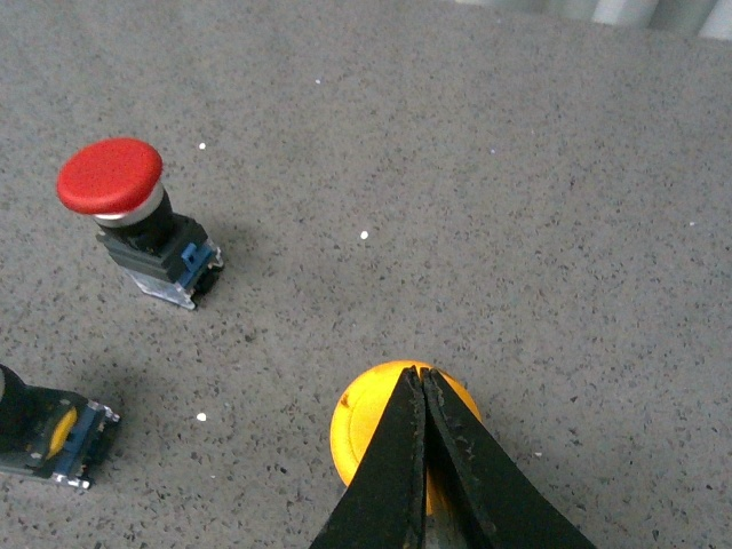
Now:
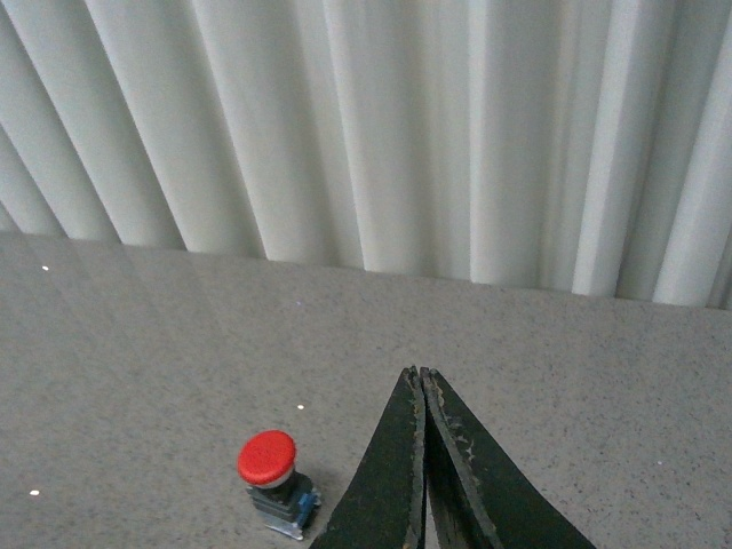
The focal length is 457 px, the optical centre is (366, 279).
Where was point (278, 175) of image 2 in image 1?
out of view
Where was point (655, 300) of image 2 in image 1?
[705, 33]
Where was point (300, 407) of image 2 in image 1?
[201, 147]
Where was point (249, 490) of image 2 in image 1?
[100, 236]
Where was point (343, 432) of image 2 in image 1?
[262, 178]
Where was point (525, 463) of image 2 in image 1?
[515, 221]
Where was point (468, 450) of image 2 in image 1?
on the gripper
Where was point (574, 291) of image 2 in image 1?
[597, 19]
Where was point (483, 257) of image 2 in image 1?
out of view
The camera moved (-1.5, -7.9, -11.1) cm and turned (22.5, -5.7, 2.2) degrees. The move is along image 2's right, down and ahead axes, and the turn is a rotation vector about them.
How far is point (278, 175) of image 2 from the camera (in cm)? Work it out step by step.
Same point in image 1: out of view, so can't triangulate
Estimated depth ≈ 57.9 cm
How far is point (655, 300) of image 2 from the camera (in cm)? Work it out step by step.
Same point in image 1: (705, 33)
Lens distortion: small
Without the rotation = (705, 33) rotated by (-22.5, 5.7, -2.2) degrees = (725, 210)
Disparity in y = 210 - 300 = -90 px
Pixels from centre = 210 - 279 = -69 px
Depth = (focal length · move down - pixels from centre · move ahead) / disparity = (457 · (-7.9) - (-69) · (-11.1)) / (-90) = (-3610.3 - 765.9) / (-90) = -4376.2 / (-90) = 48.6 cm
